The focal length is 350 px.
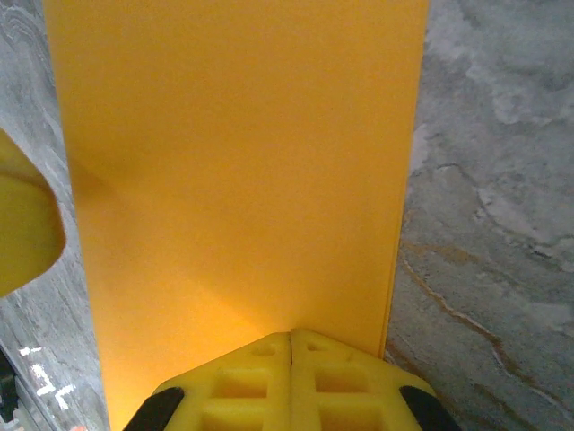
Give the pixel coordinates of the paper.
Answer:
[234,162]

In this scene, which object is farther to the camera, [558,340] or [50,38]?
[50,38]

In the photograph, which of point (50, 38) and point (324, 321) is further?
point (50, 38)

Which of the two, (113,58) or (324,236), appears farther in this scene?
(113,58)

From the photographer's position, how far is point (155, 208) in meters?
0.117

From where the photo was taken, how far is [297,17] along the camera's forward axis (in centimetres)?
7.1

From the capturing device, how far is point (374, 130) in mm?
68

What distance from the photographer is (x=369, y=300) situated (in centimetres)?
7.7

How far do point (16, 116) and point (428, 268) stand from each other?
0.209m

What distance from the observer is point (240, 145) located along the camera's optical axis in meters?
0.088

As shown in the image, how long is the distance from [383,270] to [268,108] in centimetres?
4.4

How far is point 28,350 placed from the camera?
0.862 feet

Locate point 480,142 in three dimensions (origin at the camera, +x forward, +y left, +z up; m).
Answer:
(0.059, -0.033, 0.013)

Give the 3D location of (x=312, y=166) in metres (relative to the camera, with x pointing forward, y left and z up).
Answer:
(0.077, -0.005, 0.011)

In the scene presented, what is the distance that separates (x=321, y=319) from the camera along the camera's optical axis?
3.35 inches

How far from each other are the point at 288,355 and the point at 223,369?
1.4cm

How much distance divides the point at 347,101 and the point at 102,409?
216mm

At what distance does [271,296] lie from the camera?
9.3 cm
